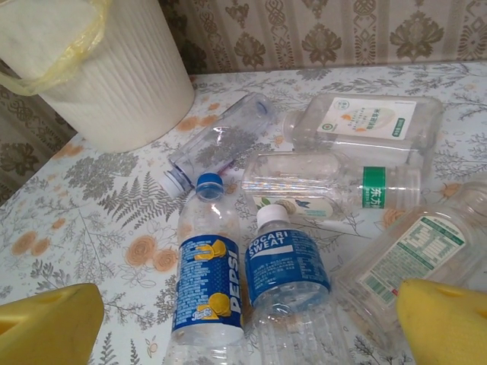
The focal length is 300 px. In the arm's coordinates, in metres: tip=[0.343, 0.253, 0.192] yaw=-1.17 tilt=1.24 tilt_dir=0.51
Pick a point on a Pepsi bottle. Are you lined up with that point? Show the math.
Pepsi bottle: at (207, 266)
Spot straight below the gripper: below the image
Offset right in the image ≈ -0.072 m
Offset up in the image ≈ 0.082 m
Image right, in the arm's axes = (cos(yaw), sin(yaw)) = (cos(-1.17), sin(-1.17)) = (0.390, -0.921)
Image up, in the arm's axes = (-sin(yaw), cos(yaw)) = (0.921, 0.390)
Move = offset right × image right + offset up × image up = -0.072 × (0.390, -0.921) + 0.082 × (0.921, 0.390) = (0.047, 0.098) m
Goal = tip + move = (0.343, 0.253) + (0.047, 0.098) = (0.390, 0.351) m
Length of the move = √(0.047² + 0.098²) = 0.109 m
Lined up (within 0.02 m)? 0.109 ≥ 0.02, so no
